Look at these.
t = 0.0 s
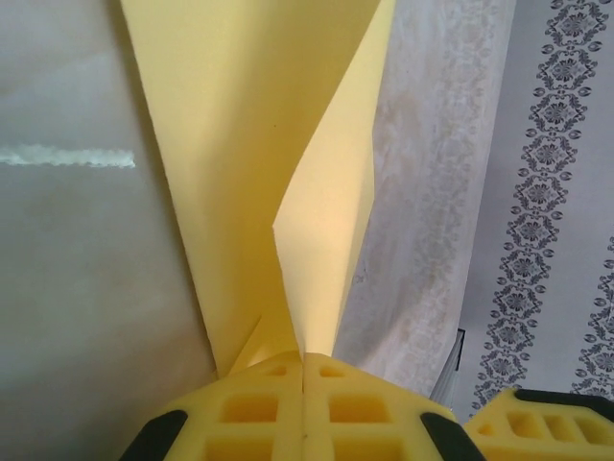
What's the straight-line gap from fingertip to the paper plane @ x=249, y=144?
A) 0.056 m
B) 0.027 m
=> A) 0.056 m
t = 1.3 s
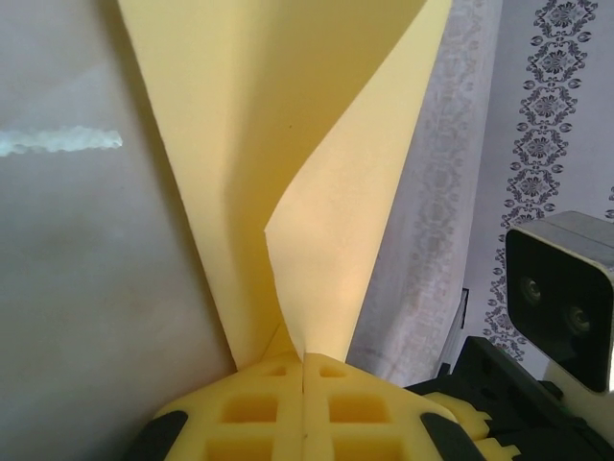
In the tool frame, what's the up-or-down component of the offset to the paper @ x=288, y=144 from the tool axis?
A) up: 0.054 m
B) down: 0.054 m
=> A) up: 0.054 m
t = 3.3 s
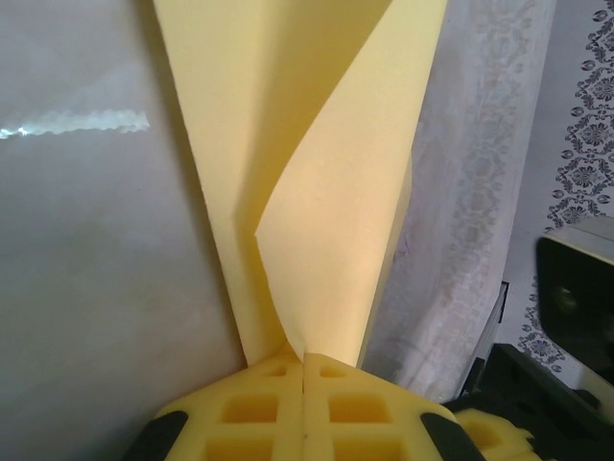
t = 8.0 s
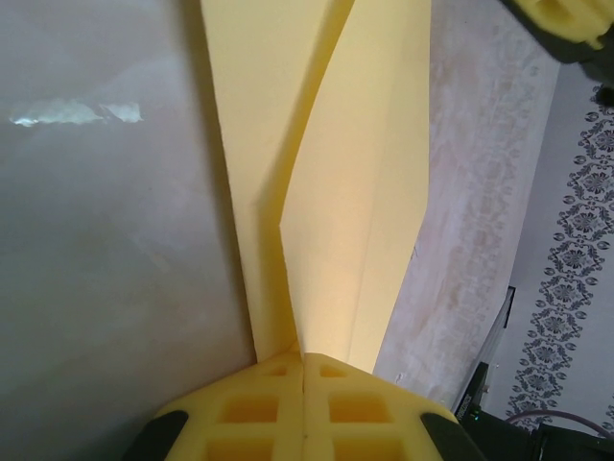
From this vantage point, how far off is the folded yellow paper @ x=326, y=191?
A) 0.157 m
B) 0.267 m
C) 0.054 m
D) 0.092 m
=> D) 0.092 m
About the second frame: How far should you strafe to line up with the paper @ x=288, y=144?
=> left: 0.003 m
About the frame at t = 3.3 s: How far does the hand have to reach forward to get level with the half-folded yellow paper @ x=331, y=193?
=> 0.015 m
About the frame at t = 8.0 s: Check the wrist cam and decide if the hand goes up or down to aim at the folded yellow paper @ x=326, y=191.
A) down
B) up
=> B) up
